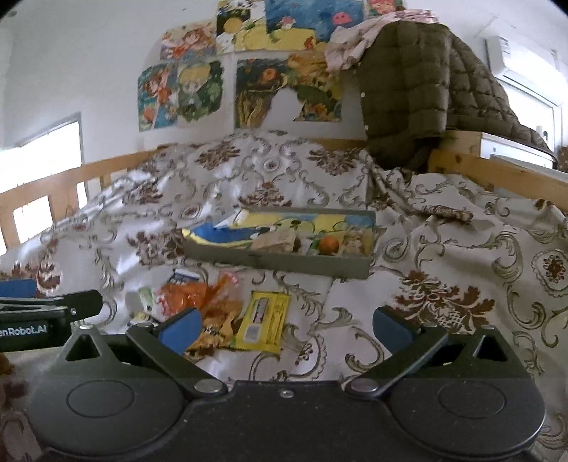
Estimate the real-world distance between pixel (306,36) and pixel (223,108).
I get 0.570 m.
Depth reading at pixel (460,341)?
About 0.070 m from the camera.
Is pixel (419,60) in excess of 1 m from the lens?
No.
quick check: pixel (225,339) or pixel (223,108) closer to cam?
Pixel (225,339) is closer to the camera.
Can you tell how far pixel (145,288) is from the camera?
The depth is 0.360 m.
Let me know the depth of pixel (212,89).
Its depth is about 1.144 m.
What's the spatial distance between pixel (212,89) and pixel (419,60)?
Somewhere around 0.980 m.
